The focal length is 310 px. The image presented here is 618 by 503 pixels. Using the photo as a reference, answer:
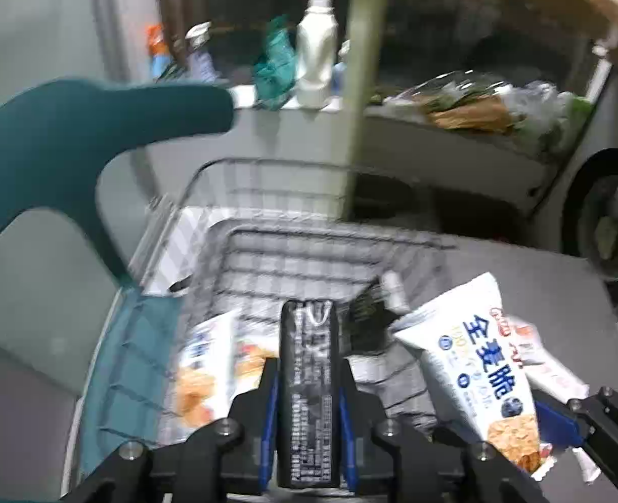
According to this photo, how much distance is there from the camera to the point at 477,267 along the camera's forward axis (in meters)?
0.367

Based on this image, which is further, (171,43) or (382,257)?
(171,43)

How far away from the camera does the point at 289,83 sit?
29.20 inches

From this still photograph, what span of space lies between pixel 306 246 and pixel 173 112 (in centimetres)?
21.2

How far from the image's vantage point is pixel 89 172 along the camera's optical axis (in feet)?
0.826

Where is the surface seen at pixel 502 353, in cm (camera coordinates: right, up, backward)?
(7.7, -3.8, -10.1)

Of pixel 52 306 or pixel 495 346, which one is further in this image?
pixel 52 306

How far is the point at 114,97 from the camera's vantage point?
0.228 meters

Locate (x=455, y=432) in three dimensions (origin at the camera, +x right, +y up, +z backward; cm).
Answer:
(5.5, -6.5, -9.1)

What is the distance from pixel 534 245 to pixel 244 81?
1.132 m

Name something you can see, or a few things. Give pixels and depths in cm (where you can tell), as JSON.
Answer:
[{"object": "shelf post", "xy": [357, 77], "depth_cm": 36.6}, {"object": "black snack bar", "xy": [309, 397], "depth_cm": 8.5}, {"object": "wire basket", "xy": [301, 256]}]

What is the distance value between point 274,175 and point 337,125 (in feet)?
0.768

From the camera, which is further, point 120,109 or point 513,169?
point 513,169

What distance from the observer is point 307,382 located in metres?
0.087

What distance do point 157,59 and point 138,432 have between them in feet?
3.099

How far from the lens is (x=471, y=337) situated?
0.341ft

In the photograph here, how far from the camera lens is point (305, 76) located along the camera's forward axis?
0.722m

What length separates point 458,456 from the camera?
0.061 m
